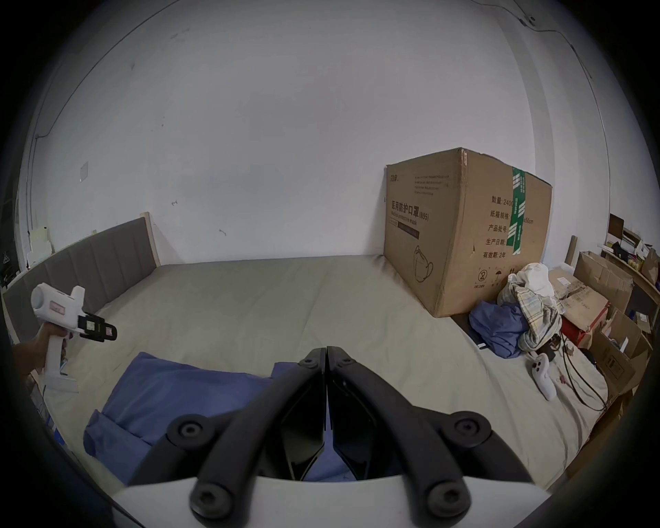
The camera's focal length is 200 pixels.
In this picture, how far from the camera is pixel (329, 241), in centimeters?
approximately 106.9 cm
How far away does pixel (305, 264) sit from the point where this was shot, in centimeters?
approximately 95.3 cm
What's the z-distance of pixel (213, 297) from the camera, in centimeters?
approximately 66.4 cm
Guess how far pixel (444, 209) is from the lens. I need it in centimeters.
approximately 47.7 cm
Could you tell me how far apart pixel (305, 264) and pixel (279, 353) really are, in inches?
approximately 22.3 in
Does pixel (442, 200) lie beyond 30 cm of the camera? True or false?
true
